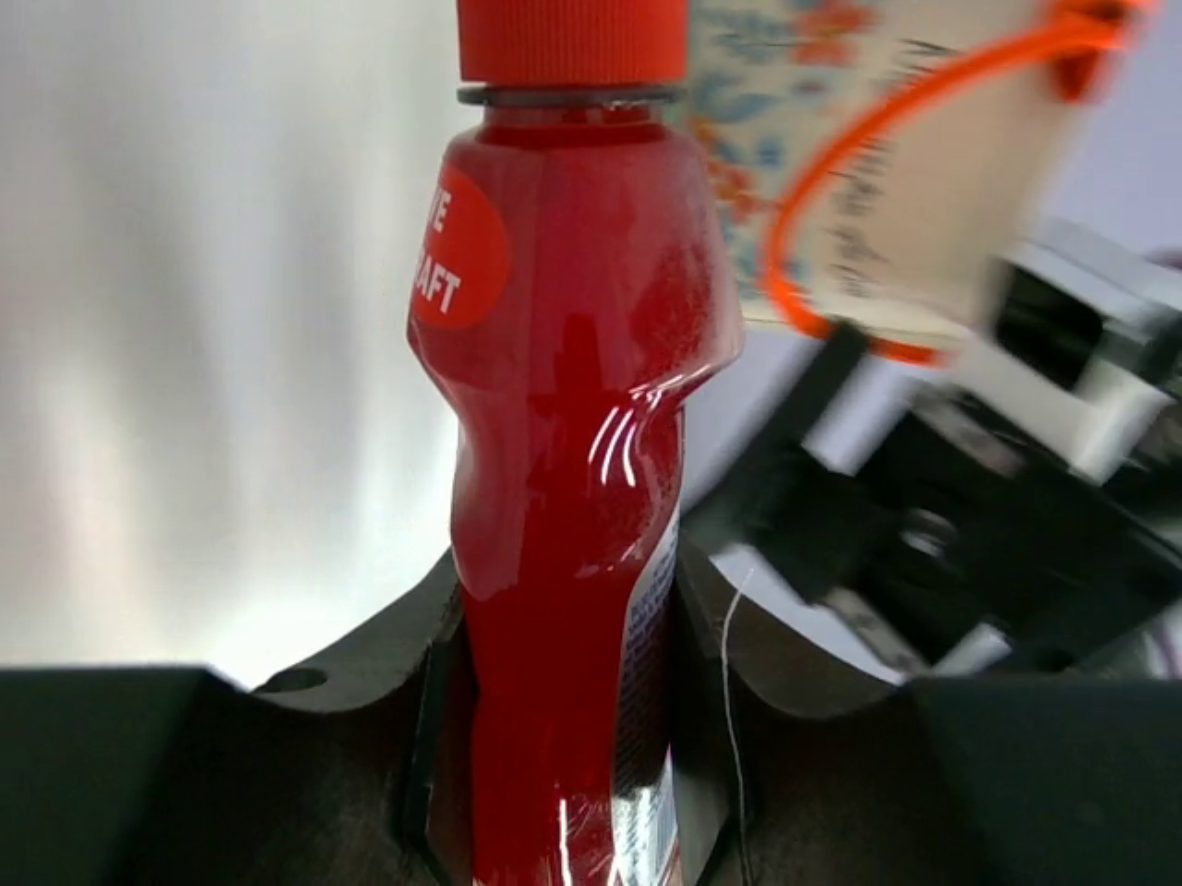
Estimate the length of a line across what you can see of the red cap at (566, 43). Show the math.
True span ≈ 2.7 cm
Edge pixels: (460, 43), (686, 43)
Apparent span = 686 - 460 = 226 px
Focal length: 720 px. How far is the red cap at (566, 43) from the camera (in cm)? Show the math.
Distance from the camera = focal length × true span / apparent span = 720 × 2.7 / 226 = 8.6 cm
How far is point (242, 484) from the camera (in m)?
0.217
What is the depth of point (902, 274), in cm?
38.5
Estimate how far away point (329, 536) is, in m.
0.263
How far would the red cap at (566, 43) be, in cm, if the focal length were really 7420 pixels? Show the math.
Distance from the camera = focal length × true span / apparent span = 7420 × 2.7 / 226 = 88.6 cm
